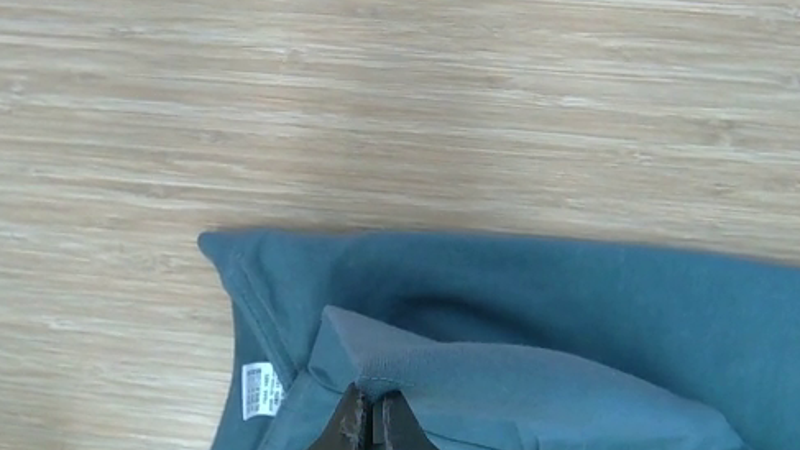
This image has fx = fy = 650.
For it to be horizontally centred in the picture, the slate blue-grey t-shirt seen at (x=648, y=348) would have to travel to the left.
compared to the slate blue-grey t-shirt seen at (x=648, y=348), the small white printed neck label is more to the left in this shot.
